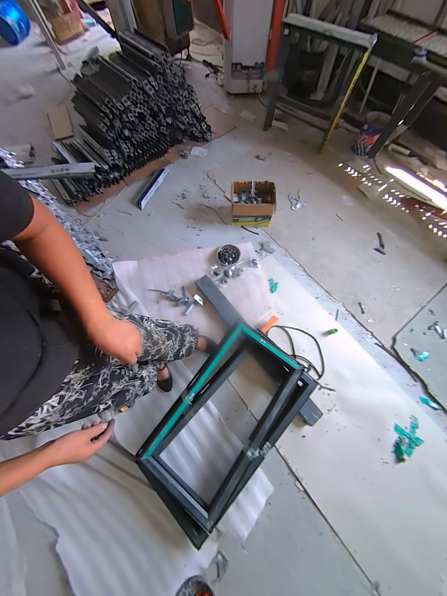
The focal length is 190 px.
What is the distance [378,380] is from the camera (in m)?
1.219

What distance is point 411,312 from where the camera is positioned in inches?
53.60

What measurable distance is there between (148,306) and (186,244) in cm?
57.7

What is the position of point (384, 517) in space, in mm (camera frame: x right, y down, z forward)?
(841, 1147, 981)

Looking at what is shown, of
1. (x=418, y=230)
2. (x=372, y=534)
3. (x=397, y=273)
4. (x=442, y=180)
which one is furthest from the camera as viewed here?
(x=442, y=180)

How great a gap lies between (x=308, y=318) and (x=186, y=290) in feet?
2.957

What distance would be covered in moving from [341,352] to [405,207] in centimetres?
151.9

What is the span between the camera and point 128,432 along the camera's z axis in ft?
3.565

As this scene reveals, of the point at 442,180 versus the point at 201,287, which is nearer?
the point at 201,287

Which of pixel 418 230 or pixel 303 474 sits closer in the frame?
pixel 303 474

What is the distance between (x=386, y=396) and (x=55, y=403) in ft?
5.408

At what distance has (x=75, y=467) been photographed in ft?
3.556

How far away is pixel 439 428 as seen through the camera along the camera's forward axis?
1.128 metres

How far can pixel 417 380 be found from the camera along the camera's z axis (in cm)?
122.5

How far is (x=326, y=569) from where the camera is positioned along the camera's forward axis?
0.941 m

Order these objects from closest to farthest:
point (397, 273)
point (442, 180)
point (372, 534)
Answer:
point (372, 534)
point (397, 273)
point (442, 180)

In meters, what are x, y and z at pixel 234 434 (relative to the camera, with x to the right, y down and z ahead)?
(0.066, 0.801, 1.100)

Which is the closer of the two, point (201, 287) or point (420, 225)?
point (201, 287)

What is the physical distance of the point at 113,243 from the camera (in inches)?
61.11

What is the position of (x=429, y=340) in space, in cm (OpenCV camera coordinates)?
(142.1, 29.2, 129.6)

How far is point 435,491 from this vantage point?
1035 mm

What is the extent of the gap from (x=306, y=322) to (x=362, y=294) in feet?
1.632

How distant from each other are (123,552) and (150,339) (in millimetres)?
1203
